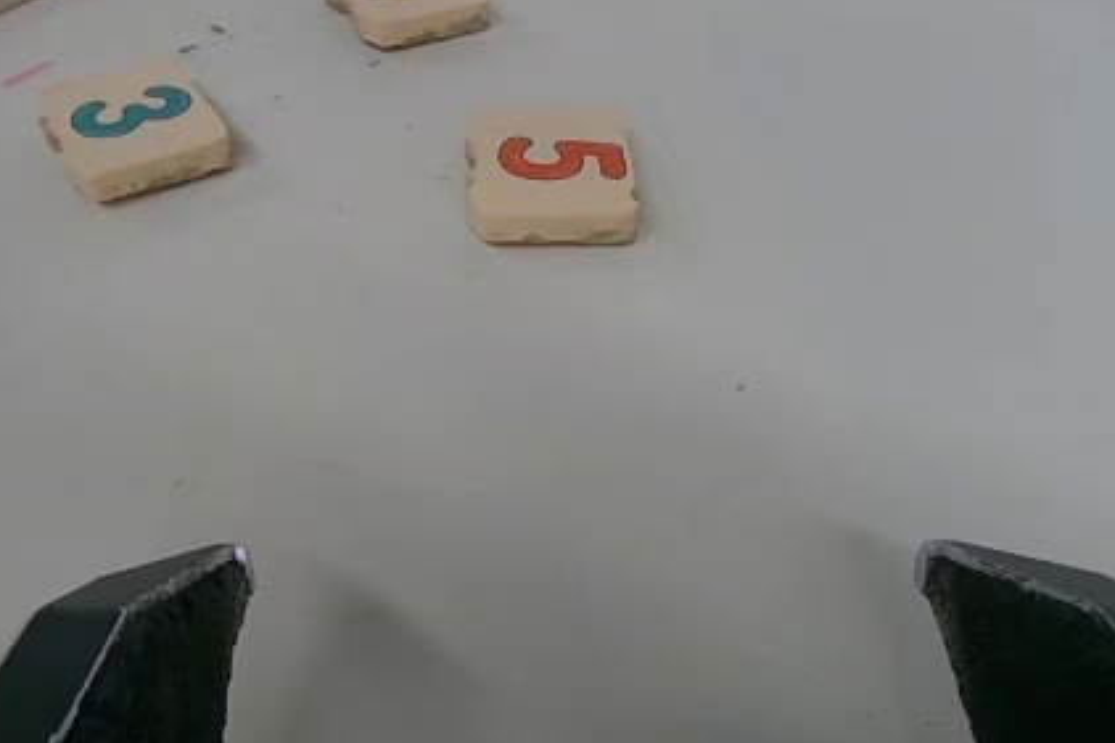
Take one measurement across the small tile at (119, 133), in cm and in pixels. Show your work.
Physical span ≈ 2.8 cm
Edge pixels: (55, 150), (214, 109)
Apparent span = sqrt((214 - 55)^2 + (150 - 109)^2) = 164 px
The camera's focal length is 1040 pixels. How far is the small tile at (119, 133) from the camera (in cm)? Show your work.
Depth = focal length * physical span / apparent span = 1040 * 2.8 / 164 = 17.8 cm
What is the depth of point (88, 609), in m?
0.074
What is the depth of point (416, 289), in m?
0.157
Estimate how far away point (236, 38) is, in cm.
21.0
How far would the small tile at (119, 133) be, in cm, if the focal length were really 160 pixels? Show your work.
Depth = focal length * physical span / apparent span = 160 * 2.8 / 164 = 2.7 cm
